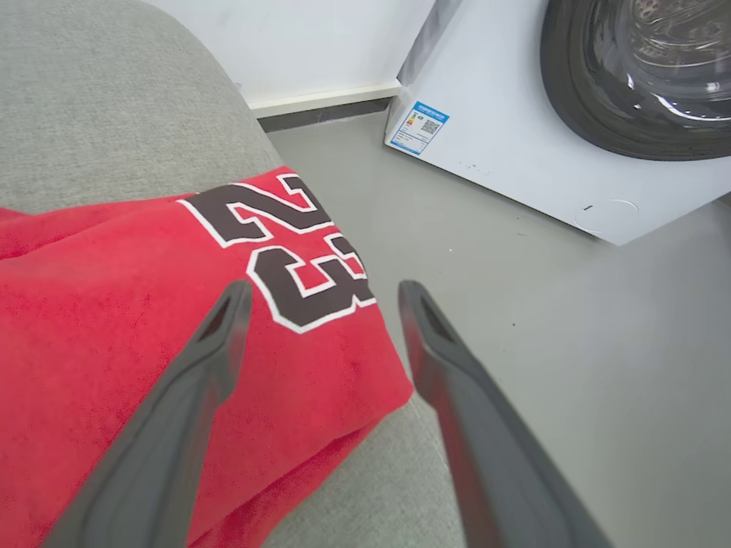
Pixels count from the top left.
Give me the range from the camera to the spot at [186, 91]. Roughly is fine. Tell me briefly.
=> About 0.22 m.
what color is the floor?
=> plain gray
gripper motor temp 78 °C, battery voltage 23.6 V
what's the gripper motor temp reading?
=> The gripper motor is reading 78 °C.
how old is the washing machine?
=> Can't tell the washing machine's age from a photo.
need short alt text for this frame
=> Gripper over numbered fabric near a front-loading appliance
